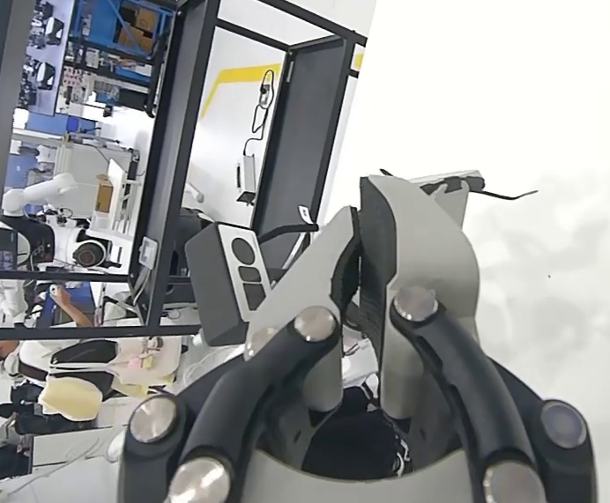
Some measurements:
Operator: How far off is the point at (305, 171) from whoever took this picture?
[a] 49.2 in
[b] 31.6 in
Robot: a
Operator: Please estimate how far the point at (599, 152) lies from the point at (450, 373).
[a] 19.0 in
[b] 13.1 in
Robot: b
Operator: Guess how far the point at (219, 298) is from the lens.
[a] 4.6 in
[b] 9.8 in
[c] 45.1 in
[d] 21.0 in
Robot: b
